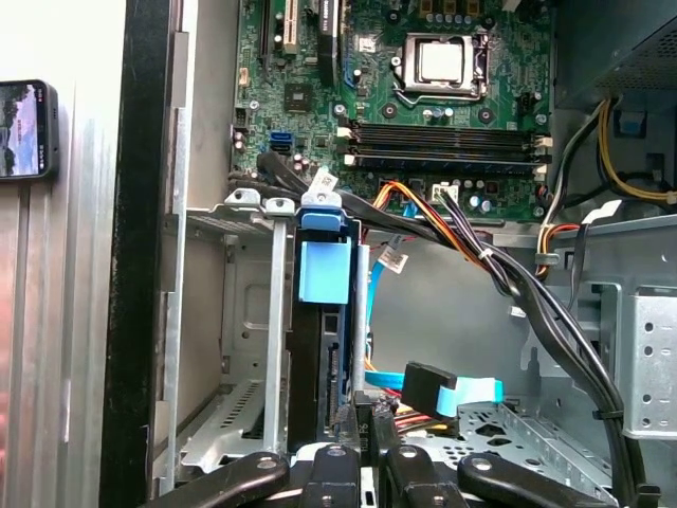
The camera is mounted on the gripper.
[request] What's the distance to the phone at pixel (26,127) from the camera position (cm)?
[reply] 33 centimeters.
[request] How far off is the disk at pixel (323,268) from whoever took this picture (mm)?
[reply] 180 millimeters.
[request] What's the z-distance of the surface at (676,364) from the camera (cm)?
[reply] 17 centimeters.
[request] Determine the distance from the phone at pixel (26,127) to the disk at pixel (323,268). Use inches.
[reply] 12 inches.
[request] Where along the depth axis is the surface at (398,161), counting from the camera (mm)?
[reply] 296 millimeters.
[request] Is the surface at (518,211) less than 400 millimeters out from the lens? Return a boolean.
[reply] True
